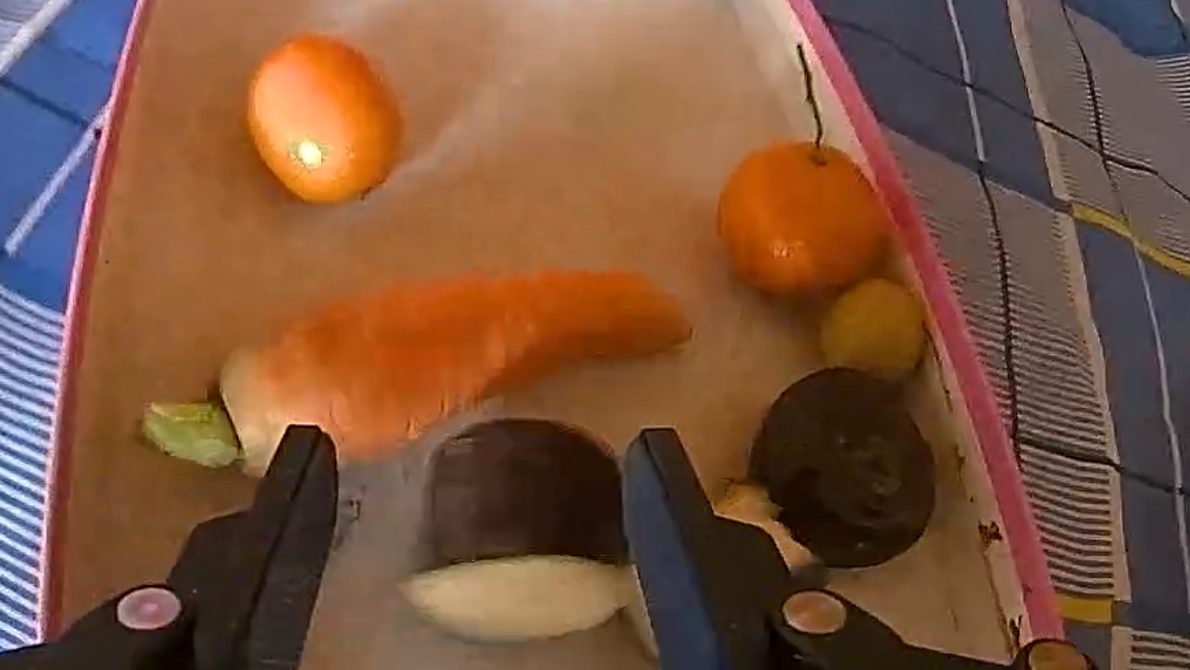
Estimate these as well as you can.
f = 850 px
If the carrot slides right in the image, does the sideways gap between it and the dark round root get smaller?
yes
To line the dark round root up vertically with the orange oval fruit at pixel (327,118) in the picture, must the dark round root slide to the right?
no
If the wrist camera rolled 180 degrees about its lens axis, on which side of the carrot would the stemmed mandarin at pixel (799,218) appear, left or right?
left
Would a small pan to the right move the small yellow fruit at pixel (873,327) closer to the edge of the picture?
no
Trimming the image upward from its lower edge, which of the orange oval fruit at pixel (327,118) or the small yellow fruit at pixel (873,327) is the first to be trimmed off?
the small yellow fruit
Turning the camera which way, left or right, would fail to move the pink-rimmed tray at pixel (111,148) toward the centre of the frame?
right
